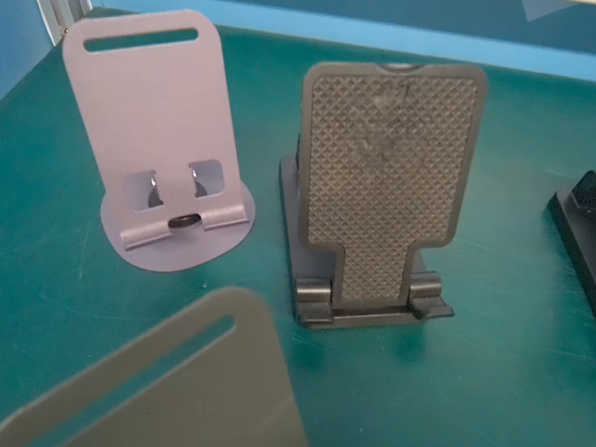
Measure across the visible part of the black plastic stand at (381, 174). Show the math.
Real span ~ 10.4 cm
Edges: (379, 324), (384, 64)
Span in pixels = sqrt((384 - 379)**2 + (324 - 64)**2) = 260 px
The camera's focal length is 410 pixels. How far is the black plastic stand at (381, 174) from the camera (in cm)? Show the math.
Distance from the camera = focal length * real span / span in pixels = 410 * 10.4 / 260 = 16.4 cm
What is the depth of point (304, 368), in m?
0.185
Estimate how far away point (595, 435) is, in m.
0.177
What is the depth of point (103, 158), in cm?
16.9
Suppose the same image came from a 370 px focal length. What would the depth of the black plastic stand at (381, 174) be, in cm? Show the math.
Distance from the camera = focal length * real span / span in pixels = 370 * 10.4 / 260 = 14.8 cm
